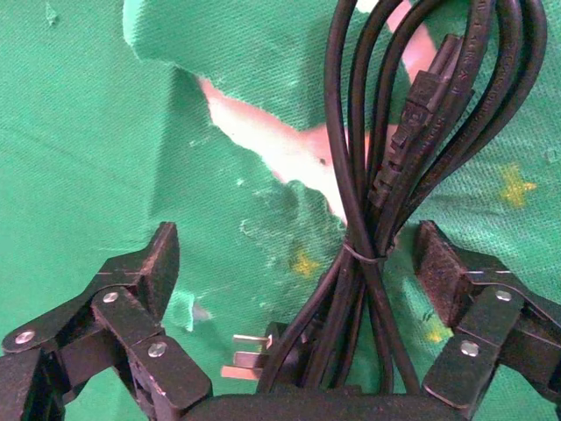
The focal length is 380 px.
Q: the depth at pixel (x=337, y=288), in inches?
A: Around 5.9 in.
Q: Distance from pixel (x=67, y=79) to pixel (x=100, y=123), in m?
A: Around 0.026 m.
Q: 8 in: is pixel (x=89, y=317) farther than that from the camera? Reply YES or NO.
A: NO.
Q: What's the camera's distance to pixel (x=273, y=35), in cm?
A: Around 15.0 cm.
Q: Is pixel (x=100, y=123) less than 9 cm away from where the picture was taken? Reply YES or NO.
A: NO.
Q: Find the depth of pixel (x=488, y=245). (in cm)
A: Around 15.2 cm.
